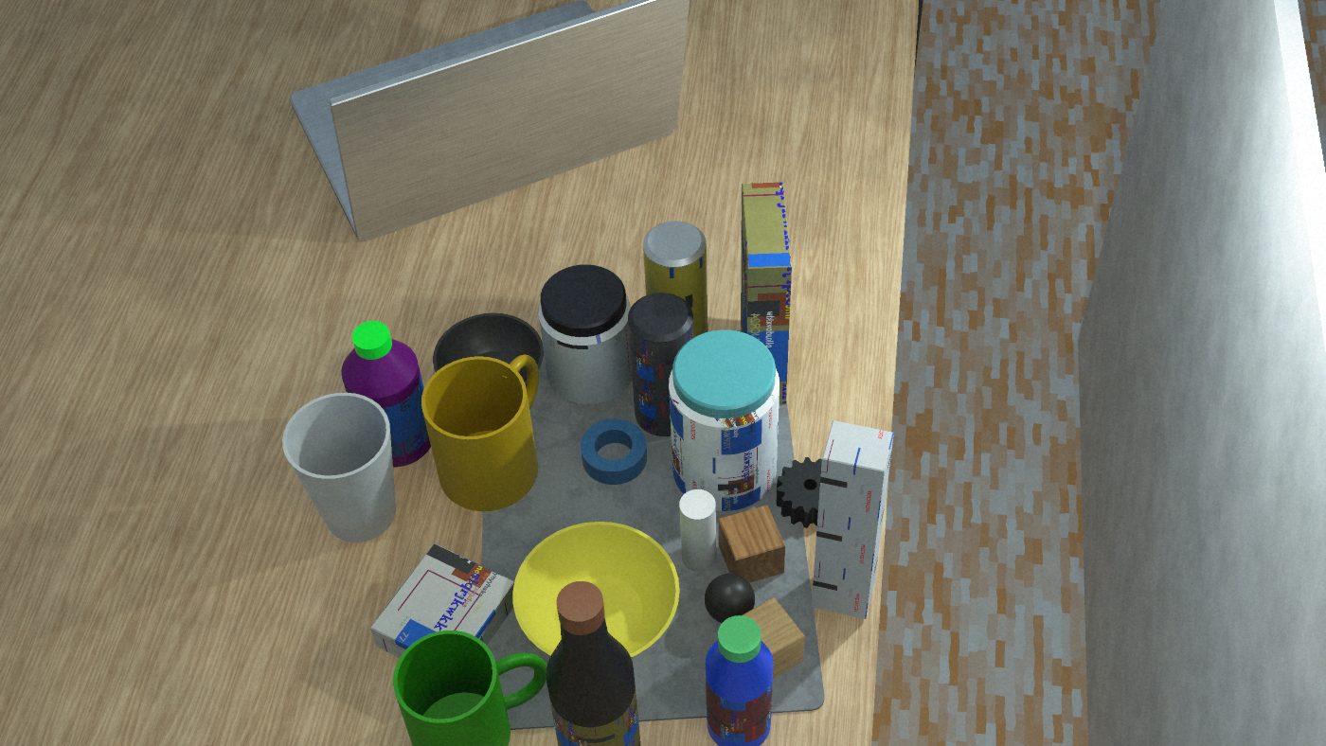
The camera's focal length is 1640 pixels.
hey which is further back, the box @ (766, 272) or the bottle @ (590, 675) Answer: The box
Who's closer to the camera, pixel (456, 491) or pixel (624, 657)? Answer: Pixel (624, 657)
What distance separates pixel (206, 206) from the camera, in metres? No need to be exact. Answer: 1.6 m
